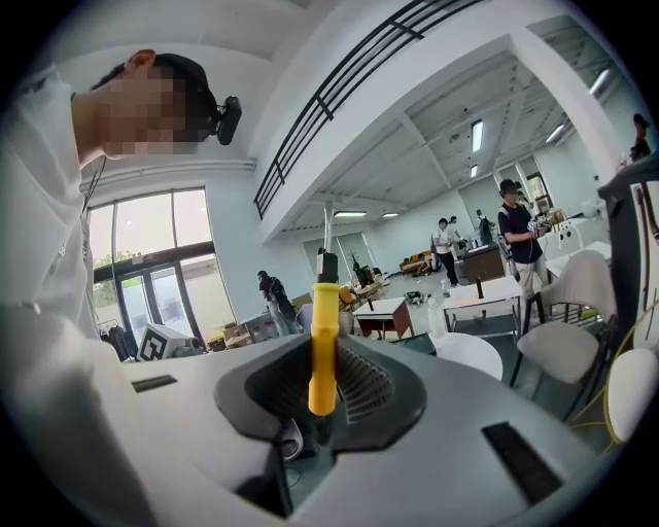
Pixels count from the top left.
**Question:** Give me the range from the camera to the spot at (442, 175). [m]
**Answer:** 3.18 metres

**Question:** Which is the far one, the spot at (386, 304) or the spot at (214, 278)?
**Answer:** the spot at (214, 278)

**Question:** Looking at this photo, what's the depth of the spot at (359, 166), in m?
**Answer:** 2.45 metres

